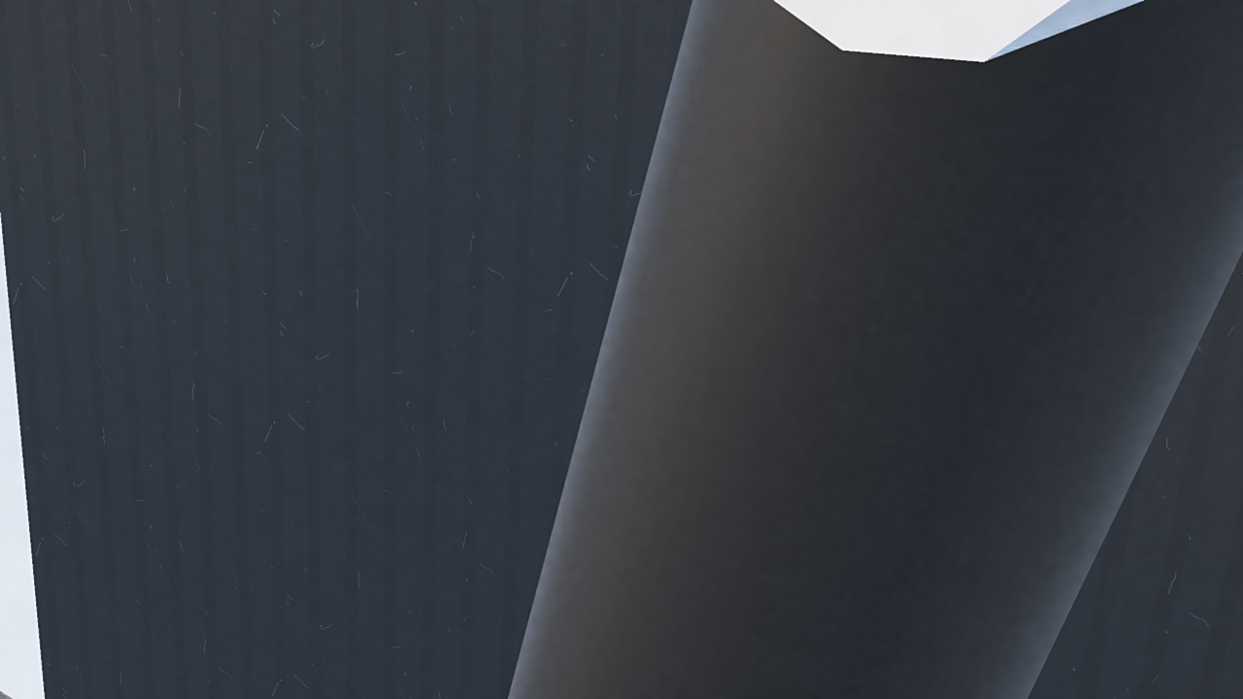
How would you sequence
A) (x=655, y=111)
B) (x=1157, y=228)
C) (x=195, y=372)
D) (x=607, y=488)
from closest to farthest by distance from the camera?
(x=1157, y=228) < (x=607, y=488) < (x=655, y=111) < (x=195, y=372)

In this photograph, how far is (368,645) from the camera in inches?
54.41

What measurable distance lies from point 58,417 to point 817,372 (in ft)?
3.618

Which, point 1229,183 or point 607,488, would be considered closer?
point 1229,183

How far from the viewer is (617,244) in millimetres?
1155

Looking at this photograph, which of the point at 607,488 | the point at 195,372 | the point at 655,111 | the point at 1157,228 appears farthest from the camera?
the point at 195,372

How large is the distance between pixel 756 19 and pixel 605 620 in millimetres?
115

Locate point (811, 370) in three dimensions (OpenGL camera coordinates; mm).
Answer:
(24, -3, -386)

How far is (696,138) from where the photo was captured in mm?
386

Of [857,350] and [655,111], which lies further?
[655,111]

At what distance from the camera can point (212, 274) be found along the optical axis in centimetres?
132.0

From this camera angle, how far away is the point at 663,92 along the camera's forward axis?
1102 mm

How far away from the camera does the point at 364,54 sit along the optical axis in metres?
1.191

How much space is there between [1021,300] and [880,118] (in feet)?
0.099

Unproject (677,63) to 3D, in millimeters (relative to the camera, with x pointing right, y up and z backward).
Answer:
(7, 37, -401)

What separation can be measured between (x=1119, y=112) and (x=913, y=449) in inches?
2.47

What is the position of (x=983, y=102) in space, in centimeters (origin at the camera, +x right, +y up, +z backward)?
(4.1, 2.8, -34.6)

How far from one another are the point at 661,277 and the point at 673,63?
69.4cm

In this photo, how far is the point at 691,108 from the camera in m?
0.387

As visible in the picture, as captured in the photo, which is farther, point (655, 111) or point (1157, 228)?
point (655, 111)

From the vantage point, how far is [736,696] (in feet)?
1.422

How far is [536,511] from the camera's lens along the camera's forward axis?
126.2 cm

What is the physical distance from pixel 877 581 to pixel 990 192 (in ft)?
0.240
